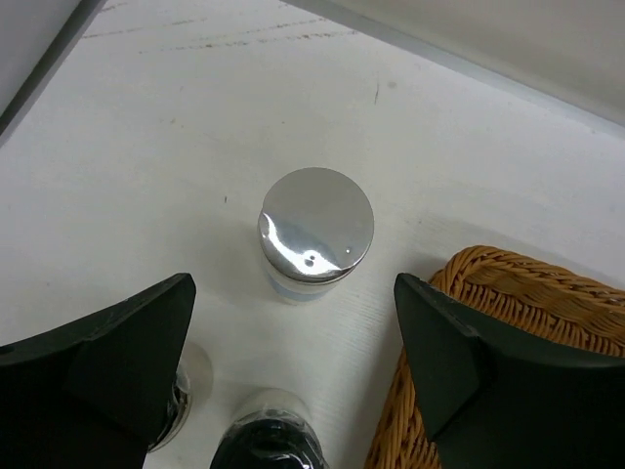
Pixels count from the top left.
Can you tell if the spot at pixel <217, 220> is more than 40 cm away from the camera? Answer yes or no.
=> no
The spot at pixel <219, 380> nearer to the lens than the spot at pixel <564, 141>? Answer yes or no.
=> yes
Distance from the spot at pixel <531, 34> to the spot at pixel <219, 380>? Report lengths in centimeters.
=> About 41.9 cm apart.
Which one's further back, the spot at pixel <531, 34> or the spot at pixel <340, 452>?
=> The spot at pixel <531, 34> is further.
